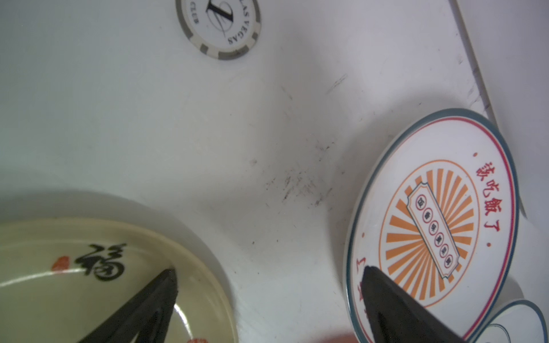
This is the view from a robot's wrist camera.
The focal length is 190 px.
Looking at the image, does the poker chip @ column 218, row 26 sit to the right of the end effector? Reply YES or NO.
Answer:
NO
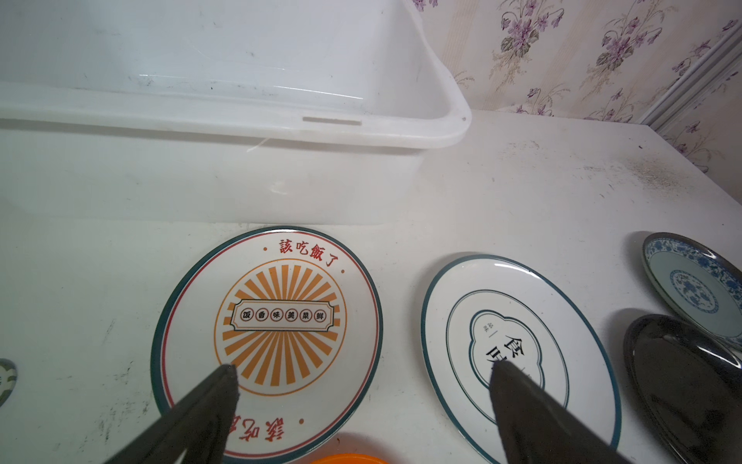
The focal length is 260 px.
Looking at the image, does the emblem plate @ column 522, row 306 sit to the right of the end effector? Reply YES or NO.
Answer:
YES
